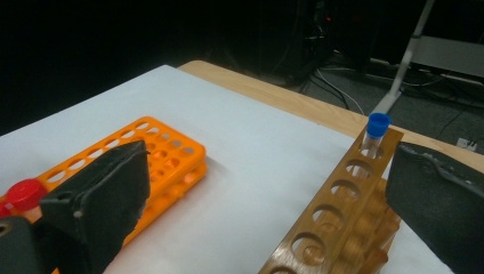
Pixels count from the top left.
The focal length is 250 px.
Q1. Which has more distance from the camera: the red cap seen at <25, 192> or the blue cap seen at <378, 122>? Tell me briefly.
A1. Farther: the blue cap

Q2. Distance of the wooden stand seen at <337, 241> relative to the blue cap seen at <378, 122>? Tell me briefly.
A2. Somewhere around 0.100 m.

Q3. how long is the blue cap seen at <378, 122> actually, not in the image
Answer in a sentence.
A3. It's about 0.020 m long.

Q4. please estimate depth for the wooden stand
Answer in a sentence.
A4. The depth is 0.167 m.

